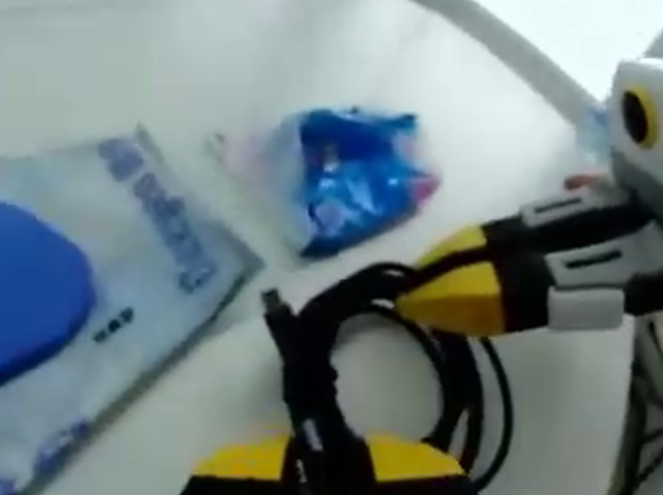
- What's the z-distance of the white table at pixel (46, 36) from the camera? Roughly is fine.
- It's about 0.21 meters away.
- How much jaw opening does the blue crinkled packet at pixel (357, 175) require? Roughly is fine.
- I'd say 0.07 meters.
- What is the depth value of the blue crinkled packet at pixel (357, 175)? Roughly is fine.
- It's 0.23 meters away.
